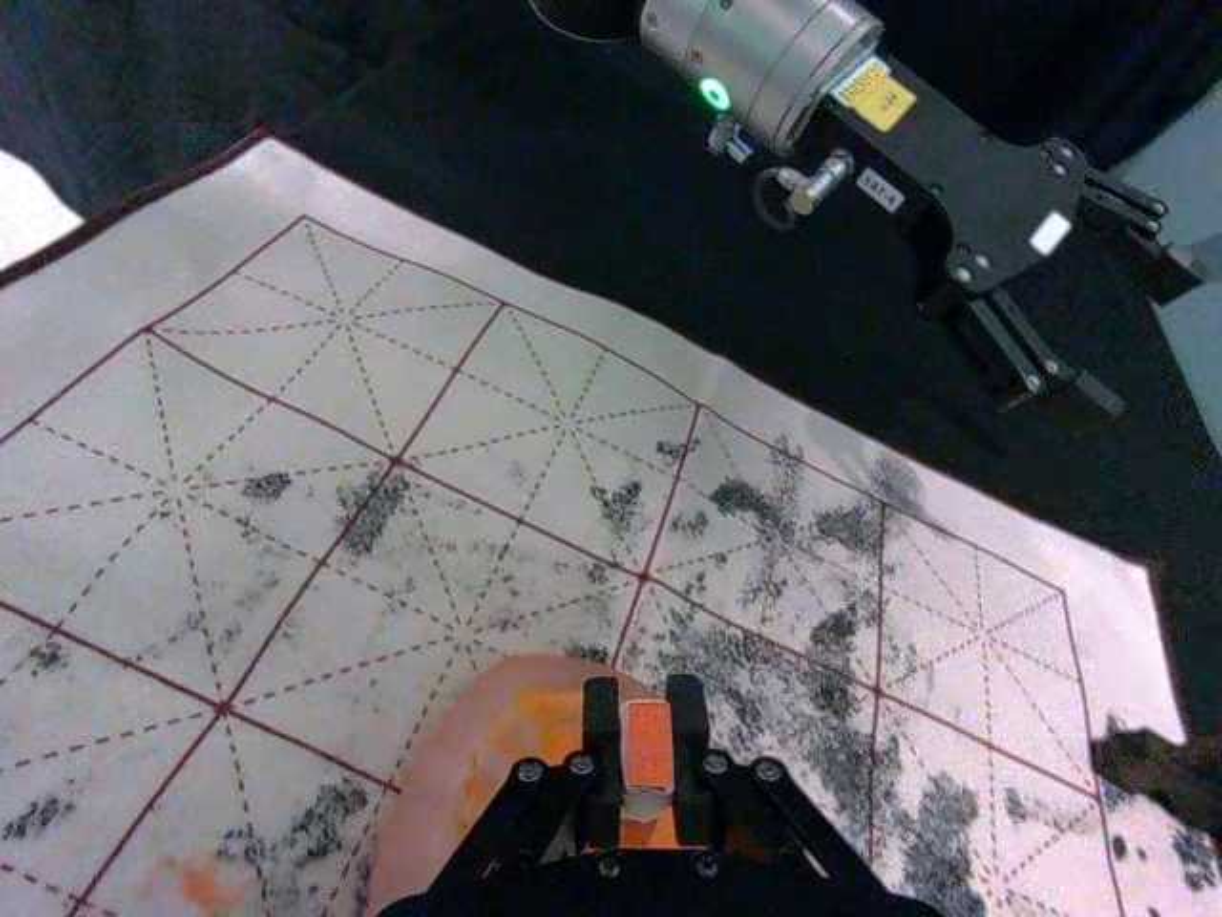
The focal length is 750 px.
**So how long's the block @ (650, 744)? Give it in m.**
0.024 m

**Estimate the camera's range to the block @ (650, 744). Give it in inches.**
5.9 in

